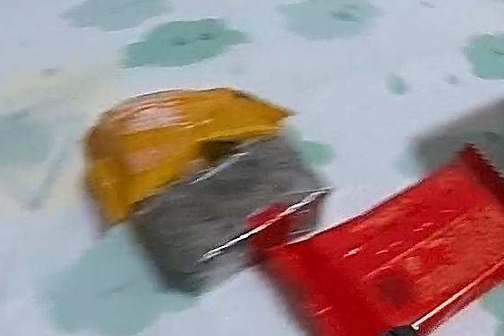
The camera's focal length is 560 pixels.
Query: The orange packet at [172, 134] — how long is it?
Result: about 0.076 meters
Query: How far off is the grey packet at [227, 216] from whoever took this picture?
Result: about 0.193 meters
